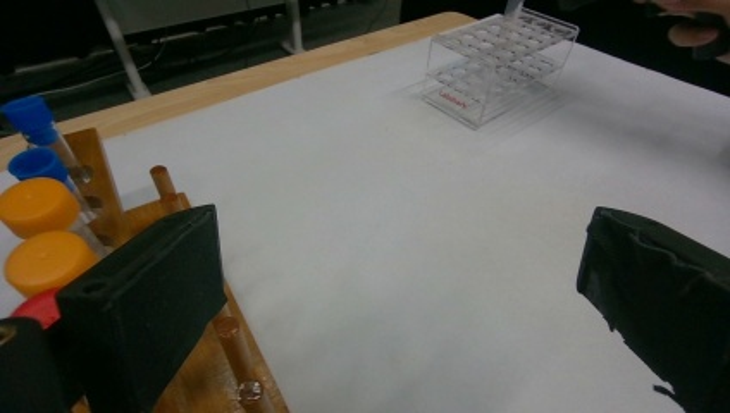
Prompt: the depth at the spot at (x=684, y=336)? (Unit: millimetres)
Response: The spot at (x=684, y=336) sits about 62 millimetres away.

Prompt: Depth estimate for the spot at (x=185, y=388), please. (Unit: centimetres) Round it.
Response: Depth: 19 centimetres.

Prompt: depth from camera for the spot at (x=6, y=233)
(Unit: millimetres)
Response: 275 millimetres, roughly.

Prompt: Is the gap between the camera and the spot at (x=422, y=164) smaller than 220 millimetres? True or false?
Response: false

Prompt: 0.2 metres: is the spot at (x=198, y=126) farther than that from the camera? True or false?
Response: true

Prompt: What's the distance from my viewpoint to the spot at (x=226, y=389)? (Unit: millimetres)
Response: About 190 millimetres.

